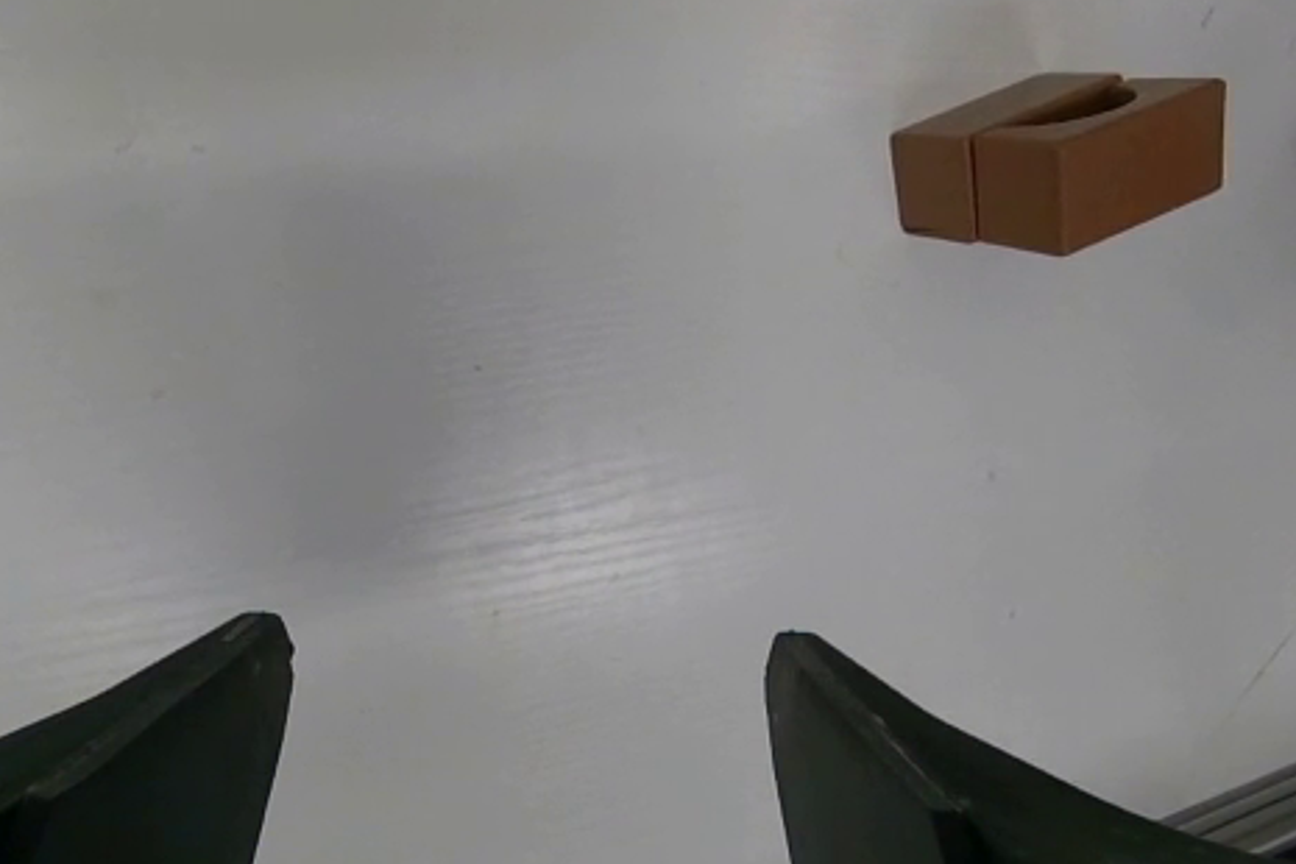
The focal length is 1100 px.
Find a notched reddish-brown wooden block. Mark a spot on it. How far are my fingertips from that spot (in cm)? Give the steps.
Where the fingertips would meet: pixel (521, 646), depth ≈ 14.9 cm
Notched reddish-brown wooden block: pixel (1057, 163), depth ≈ 26.9 cm
Forward = object depth - fingertip depth = 26.9 - 14.9 = 12.0 cm
Right of the fingertips ≈ 12.8 cm
Down from the fingertips ≈ -10.6 cm
Straight-line distance = √(forward² + right² + down²) = √(12.0² + 12.8² + (-10.6)²) = 20.5 cm
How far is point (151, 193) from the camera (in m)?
0.237
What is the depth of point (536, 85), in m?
0.265
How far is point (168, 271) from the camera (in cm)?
24.4
